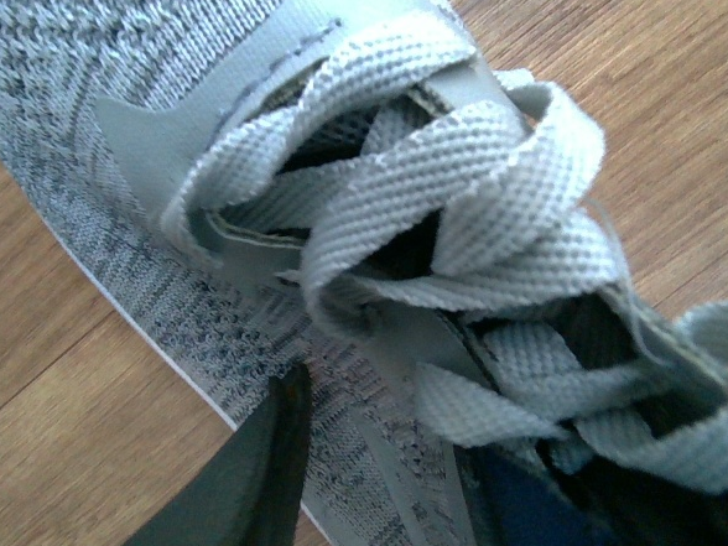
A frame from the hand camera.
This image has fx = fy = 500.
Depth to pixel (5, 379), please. It's about 5.1 in away.
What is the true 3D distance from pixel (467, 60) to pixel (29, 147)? approx 2.9 in
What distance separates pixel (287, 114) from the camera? Roughly 2.4 in.
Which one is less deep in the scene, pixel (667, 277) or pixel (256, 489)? That would be pixel (256, 489).
